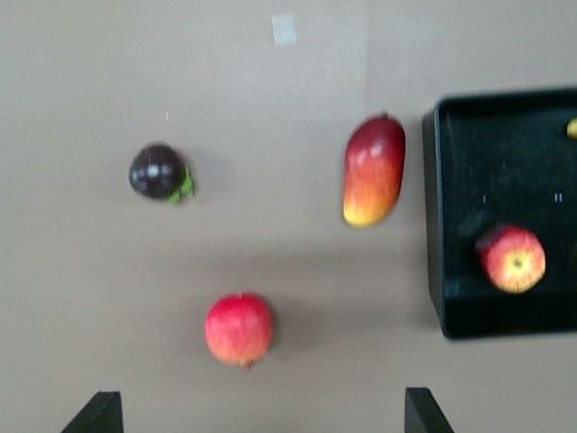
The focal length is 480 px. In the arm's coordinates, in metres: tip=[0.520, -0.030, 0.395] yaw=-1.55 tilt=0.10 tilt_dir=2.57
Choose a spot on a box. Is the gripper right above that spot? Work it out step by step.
Box: at (438, 227)
Going straight down, the gripper lands at: (307, 214)
Error right in the image ≈ 0.131 m
Error up in the image ≈ -0.001 m
Image right, in the arm's axes = (cos(yaw), sin(yaw)) = (cos(-1.55), sin(-1.55)) = (0.021, -1.000)
Image up, in the arm's axes = (-sin(yaw), cos(yaw)) = (1.000, 0.021)
Move = error right × image right + error up × image up = 0.131 × (0.021, -1.000) + (-0.001) × (1.000, 0.021) = (0.002, -0.131) m
New position = tip + move = (0.520, -0.030) + (0.002, -0.131) = (0.522, -0.161) m
Distance to move = √(0.002² + (-0.131)²) = 0.131 m
Lined up (within 0.02 m)? 0.131 ≥ 0.02, so no
